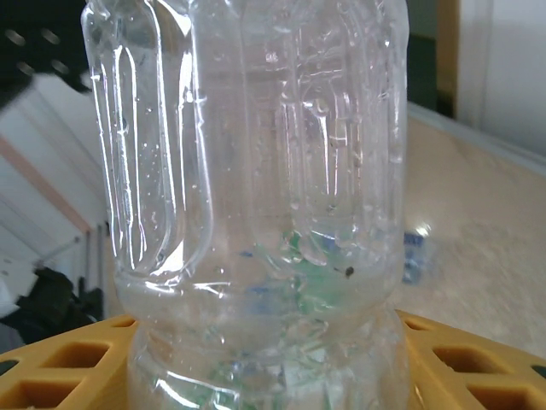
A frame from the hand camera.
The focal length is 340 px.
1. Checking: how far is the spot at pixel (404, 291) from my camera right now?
Approx. 44.0 centimetres
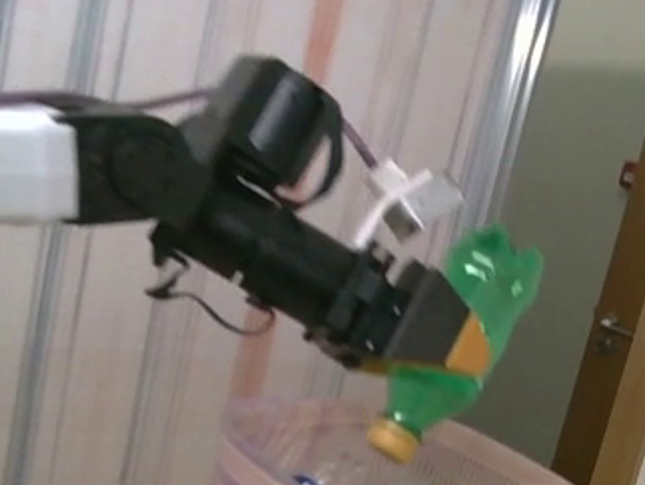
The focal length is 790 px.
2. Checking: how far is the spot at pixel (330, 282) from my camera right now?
Approx. 45.5 centimetres
